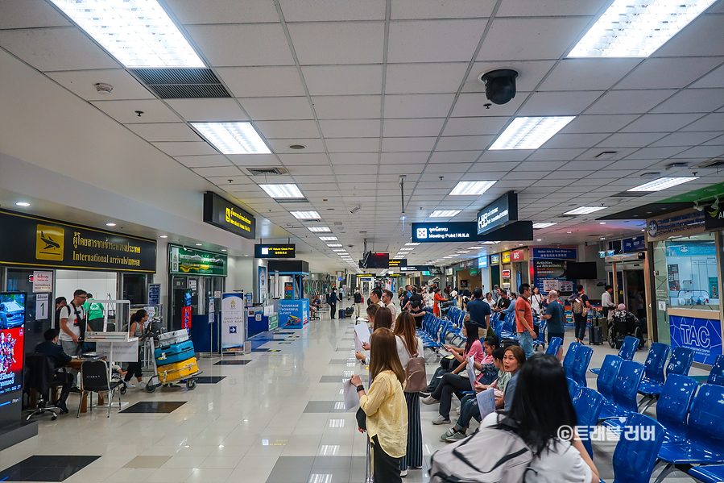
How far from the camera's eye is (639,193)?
8469 millimetres

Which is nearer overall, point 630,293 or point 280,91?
point 280,91

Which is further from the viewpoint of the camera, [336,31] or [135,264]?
[135,264]

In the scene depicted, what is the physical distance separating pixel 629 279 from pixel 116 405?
49.6 feet

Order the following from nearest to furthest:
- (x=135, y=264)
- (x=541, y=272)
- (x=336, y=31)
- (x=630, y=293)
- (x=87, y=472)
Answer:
(x=336, y=31)
(x=87, y=472)
(x=135, y=264)
(x=630, y=293)
(x=541, y=272)

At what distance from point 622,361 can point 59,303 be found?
831cm

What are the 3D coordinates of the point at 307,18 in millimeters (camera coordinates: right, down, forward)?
(-339, -1377, 2762)

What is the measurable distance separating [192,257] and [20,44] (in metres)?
10.1

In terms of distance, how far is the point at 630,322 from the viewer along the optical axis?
448 inches

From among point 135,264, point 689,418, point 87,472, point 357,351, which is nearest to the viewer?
point 689,418

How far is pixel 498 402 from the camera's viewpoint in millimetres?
3721

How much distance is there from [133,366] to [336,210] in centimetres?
499

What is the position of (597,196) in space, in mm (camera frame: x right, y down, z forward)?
(4624, -887, 8766)

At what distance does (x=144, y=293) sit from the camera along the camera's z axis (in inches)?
412

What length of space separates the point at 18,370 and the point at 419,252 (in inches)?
784

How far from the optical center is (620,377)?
14.8 feet

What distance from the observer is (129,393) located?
7.42 meters

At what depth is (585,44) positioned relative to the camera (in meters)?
3.16

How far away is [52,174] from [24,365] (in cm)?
271

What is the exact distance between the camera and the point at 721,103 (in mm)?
4242

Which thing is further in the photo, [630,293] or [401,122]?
[630,293]

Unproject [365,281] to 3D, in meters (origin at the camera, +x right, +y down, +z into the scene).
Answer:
(0.54, 6.57, 74.19)

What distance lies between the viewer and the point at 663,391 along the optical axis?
3.86 metres
